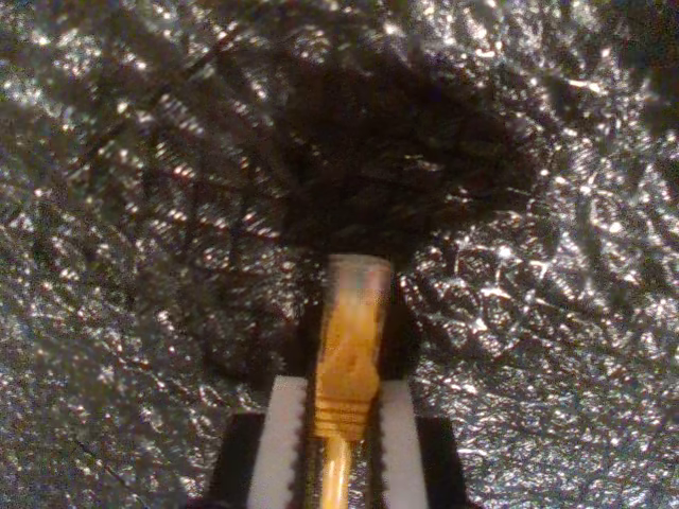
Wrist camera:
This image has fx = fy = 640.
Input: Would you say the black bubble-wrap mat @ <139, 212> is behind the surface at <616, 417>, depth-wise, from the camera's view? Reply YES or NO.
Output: NO
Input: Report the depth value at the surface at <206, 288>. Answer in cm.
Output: around 13 centimetres
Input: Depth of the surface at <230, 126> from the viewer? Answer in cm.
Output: around 11 centimetres
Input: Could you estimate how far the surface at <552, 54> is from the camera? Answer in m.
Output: around 0.11 metres
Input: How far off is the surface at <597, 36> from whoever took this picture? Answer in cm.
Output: around 11 centimetres
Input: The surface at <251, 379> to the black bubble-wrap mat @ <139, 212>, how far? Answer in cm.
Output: around 4 centimetres
